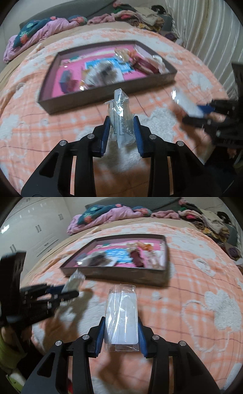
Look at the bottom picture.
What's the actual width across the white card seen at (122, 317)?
3.8 centimeters.
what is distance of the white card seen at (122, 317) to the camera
10.7 centimeters.
